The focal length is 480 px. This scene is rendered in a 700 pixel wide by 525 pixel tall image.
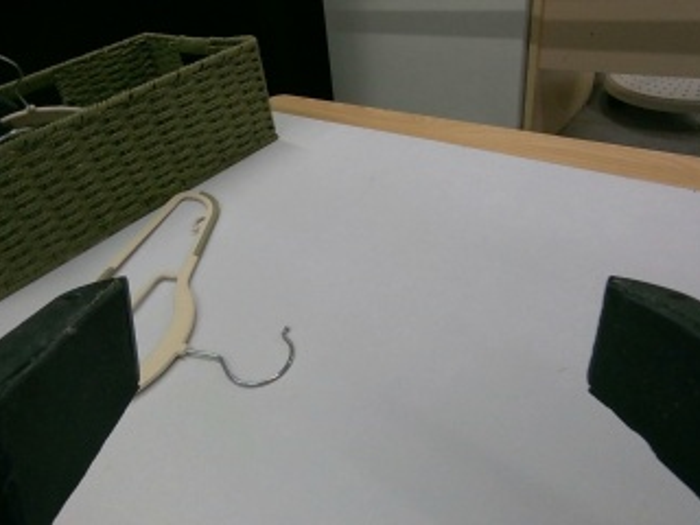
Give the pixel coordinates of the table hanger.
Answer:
(167, 305)

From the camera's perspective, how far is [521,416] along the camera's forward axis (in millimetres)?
258

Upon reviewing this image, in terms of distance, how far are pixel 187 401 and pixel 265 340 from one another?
0.065 metres

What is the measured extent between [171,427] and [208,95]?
35.7 cm

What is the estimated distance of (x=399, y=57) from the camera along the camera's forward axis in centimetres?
164.3

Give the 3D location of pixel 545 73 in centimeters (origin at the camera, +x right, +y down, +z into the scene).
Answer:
(59.7, -58.1, 149.4)

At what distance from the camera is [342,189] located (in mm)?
472

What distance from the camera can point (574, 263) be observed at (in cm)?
34.5

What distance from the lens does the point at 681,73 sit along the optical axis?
1.249 m

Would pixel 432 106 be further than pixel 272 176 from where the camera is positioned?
Yes

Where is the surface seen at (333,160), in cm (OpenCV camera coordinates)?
(-1.9, -11.2, 52.2)

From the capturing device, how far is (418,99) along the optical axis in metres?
1.695

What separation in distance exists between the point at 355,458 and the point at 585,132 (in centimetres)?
179.5

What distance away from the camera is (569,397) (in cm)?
26.4

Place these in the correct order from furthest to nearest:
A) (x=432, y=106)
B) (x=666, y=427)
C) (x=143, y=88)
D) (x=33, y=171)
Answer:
(x=432, y=106) → (x=143, y=88) → (x=33, y=171) → (x=666, y=427)

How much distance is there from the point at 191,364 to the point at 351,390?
114mm

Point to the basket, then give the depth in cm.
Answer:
(95,132), 42.4 cm

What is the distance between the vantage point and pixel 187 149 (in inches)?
19.60

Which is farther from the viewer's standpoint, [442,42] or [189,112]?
[442,42]
